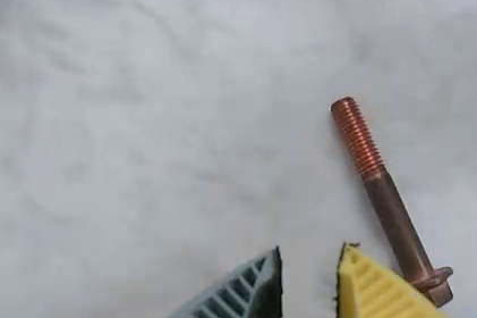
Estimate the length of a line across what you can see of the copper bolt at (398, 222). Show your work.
Actual size ~ 8.3 cm
Opposite edges: (332, 105), (445, 304)
Size in the image = sqrt((445 - 332)**2 + (304 - 105)**2) = 229 px
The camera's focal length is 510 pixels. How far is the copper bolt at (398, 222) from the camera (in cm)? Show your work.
Distance = focal length * actual size / size in the image = 510 * 8.3 / 229 = 18.5 cm
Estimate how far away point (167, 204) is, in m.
0.18
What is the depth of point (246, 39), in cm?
19.1
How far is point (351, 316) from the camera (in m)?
0.11
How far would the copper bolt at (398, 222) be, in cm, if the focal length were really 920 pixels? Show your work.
Distance = focal length * actual size / size in the image = 920 * 8.3 / 229 = 33.3 cm
